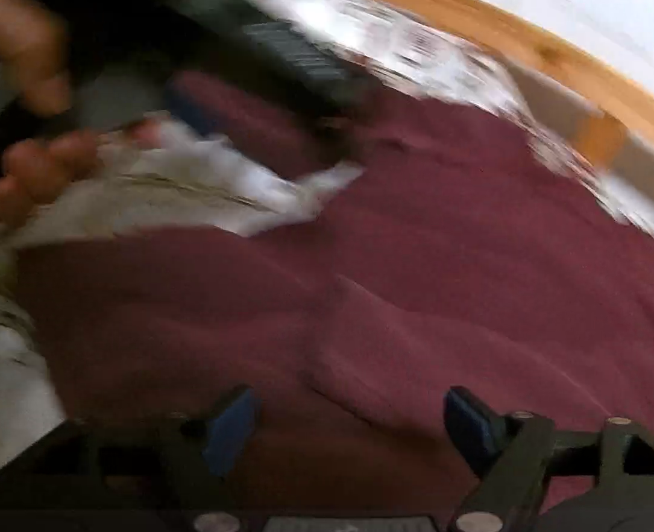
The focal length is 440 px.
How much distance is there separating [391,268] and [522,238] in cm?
13.1

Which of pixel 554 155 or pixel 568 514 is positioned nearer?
pixel 568 514

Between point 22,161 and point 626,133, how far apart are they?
57.5 cm

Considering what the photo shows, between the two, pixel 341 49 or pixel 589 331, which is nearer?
pixel 589 331

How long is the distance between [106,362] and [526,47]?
55.0cm

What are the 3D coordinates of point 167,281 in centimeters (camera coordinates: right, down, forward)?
(-8.3, 0.7, 22.1)

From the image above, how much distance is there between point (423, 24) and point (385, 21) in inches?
2.74

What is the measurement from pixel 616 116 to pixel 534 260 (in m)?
0.276

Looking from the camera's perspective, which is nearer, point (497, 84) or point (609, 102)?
point (609, 102)

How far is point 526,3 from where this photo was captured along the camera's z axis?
49.9 cm

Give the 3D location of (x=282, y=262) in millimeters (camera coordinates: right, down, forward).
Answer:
(-27, -2, 273)

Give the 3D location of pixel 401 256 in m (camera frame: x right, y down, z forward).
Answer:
(0.050, -0.007, 0.299)

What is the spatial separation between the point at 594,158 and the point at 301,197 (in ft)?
1.241

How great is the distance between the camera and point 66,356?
0.181 meters

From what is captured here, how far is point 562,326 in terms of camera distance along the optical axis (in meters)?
0.281

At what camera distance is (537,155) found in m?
0.464

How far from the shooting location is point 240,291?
0.776 feet

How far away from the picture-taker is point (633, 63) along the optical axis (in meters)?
0.438

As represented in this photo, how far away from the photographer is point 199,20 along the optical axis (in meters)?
0.132

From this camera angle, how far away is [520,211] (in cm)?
37.0

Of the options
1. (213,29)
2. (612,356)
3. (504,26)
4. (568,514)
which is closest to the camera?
(568,514)

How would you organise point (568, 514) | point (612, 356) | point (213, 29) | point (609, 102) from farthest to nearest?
point (609, 102) > point (612, 356) > point (213, 29) > point (568, 514)

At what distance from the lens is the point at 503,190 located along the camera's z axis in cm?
39.3
